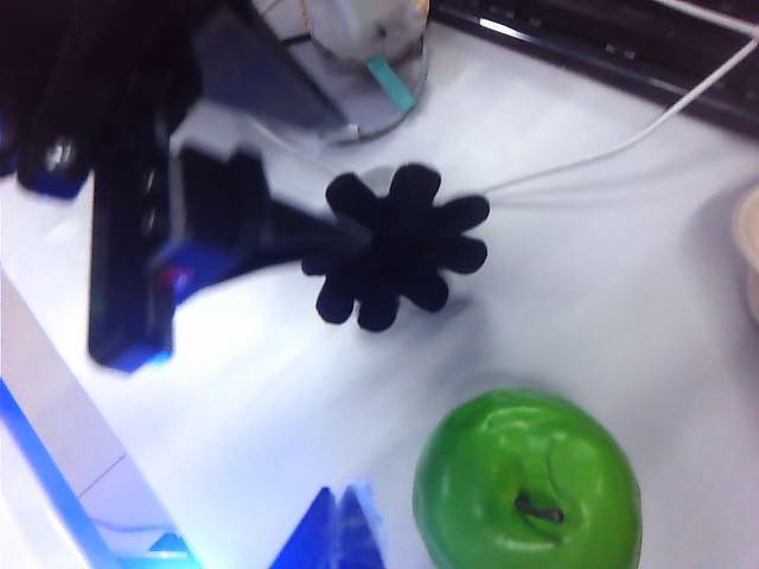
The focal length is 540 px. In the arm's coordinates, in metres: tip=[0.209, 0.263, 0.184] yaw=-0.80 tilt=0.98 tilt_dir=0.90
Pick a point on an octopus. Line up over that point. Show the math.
Octopus: at (397, 243)
Spot straight below the gripper: (417, 508)
Offset right in the picture ≈ -0.011 m
Offset up in the picture ≈ 0.111 m
Picture right, in the arm's axes = (cos(yaw), sin(yaw)) = (cos(-0.80), sin(-0.80)) = (0.697, -0.717)
Picture up, in the arm's axes = (-sin(yaw), cos(yaw)) = (0.717, 0.697)
Move = offset right × picture right + offset up × picture up = -0.011 × (0.697, -0.717) + 0.111 × (0.717, 0.697) = (0.072, 0.085) m
New position = tip + move = (0.209, 0.263) + (0.072, 0.085) = (0.281, 0.348) m
Distance to move = √(0.072² + 0.085²) = 0.111 m
Already lined up (within 0.02 m)? 0.111 ≥ 0.02, so no
